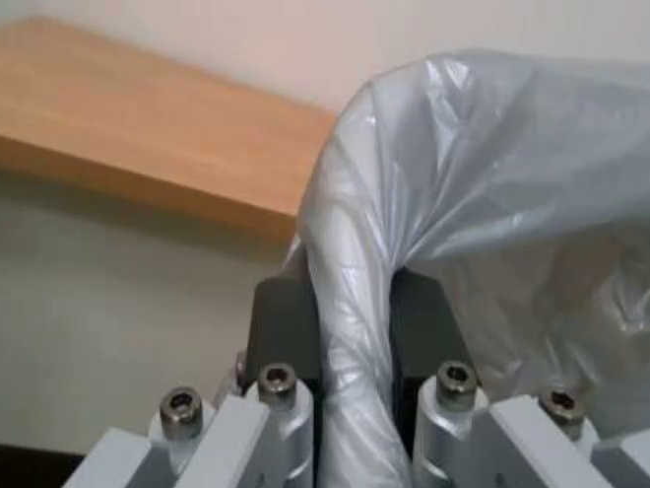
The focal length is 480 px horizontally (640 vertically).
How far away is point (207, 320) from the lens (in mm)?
297

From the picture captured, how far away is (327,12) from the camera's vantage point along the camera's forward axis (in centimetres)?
58.4

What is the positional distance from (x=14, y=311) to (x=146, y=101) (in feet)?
0.514

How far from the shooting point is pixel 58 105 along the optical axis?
29.1 cm

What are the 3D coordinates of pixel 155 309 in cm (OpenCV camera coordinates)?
(-10.4, 3.0, 28.7)

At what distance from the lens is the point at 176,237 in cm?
27.5

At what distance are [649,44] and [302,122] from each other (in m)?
0.517

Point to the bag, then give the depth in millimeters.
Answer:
[570,202], 153 millimeters

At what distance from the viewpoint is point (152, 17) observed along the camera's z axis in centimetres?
54.2

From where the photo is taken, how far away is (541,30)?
647mm

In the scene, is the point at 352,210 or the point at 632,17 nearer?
the point at 352,210

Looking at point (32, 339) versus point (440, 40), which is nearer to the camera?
point (32, 339)

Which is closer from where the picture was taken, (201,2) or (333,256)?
(333,256)

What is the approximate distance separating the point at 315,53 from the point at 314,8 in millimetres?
39

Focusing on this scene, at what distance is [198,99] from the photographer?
43.5cm

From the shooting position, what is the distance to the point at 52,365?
28.4 cm

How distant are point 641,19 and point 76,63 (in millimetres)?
700

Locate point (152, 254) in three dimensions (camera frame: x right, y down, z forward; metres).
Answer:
(-0.101, 0.005, 0.276)

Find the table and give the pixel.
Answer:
[89, 116]
